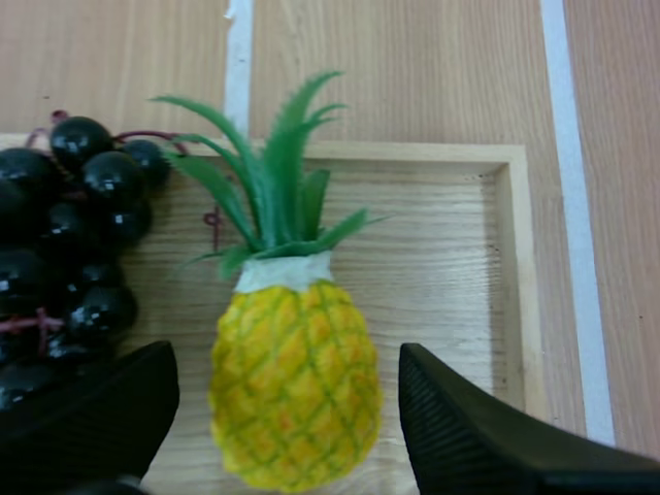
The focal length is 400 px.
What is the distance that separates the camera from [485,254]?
0.177 meters

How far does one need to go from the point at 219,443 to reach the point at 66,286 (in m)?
0.070

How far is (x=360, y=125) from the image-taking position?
19.5 cm

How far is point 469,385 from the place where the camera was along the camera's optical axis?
87 millimetres

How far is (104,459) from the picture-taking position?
0.266 feet

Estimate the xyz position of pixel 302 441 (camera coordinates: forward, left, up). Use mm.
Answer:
(110, 8, -53)

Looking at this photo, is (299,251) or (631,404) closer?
(299,251)

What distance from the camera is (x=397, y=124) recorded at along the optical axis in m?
0.195

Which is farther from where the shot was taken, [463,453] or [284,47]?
[284,47]

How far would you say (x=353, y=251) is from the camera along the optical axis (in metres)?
0.177

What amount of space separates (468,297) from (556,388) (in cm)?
5.8

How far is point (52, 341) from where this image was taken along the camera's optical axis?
4.90 inches

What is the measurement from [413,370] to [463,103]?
0.482 ft

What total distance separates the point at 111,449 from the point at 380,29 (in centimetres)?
20.9

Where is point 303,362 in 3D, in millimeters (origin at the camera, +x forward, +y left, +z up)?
(115, 8, -32)

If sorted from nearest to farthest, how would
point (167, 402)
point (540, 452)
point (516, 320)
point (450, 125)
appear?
1. point (540, 452)
2. point (167, 402)
3. point (516, 320)
4. point (450, 125)

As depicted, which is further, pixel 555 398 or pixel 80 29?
pixel 80 29

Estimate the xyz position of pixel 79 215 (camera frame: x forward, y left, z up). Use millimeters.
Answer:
(134, 85, 12)

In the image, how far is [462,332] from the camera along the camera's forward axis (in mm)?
172

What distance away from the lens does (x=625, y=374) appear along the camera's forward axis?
17.8 centimetres

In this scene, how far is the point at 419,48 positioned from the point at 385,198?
8.5 cm

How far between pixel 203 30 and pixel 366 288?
6.09 inches

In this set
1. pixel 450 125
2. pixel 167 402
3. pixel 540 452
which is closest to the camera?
pixel 540 452
